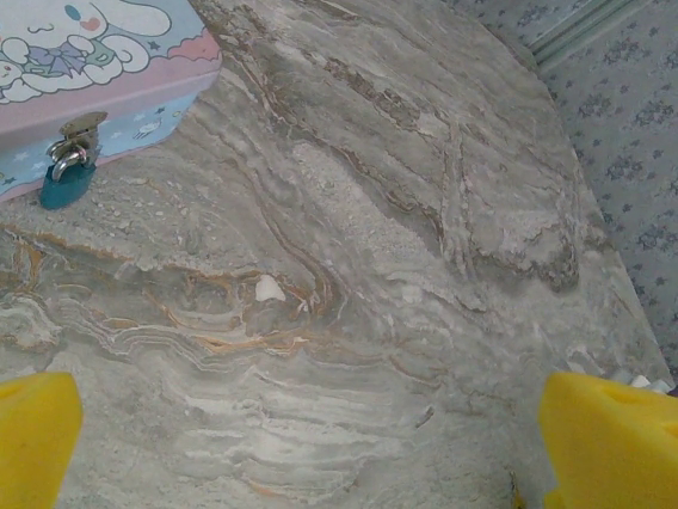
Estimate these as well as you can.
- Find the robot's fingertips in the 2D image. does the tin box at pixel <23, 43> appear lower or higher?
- In the 2D image, the tin box at pixel <23, 43> appears higher than the robot's fingertips.
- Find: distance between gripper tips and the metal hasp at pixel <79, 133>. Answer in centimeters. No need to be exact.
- Roughly 17 cm.
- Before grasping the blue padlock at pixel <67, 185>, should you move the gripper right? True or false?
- False
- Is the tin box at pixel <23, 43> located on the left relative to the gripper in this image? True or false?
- True
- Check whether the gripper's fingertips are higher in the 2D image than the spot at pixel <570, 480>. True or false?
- True.
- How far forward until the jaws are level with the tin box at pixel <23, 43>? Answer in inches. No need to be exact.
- 5 in in the pointing direction.
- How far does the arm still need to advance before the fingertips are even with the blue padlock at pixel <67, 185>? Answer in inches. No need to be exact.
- Close to 6 in.
